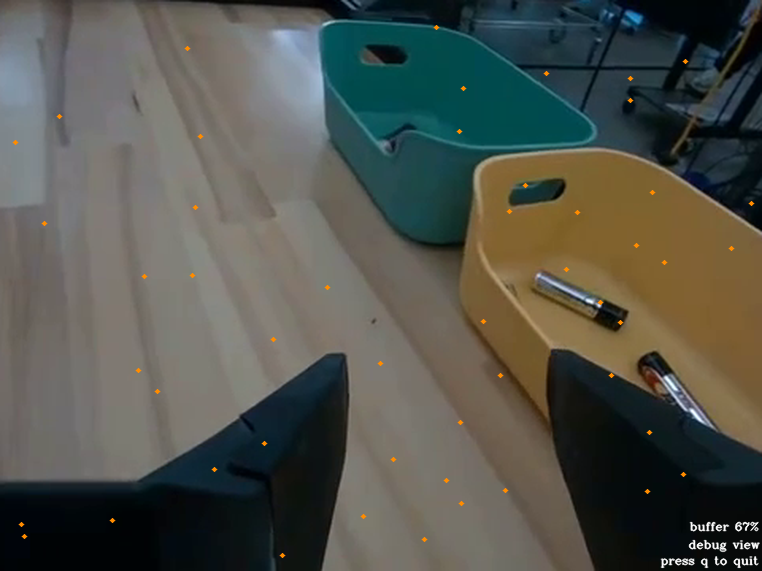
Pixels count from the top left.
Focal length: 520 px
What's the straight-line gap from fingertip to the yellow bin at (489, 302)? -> Close to 0.081 meters.
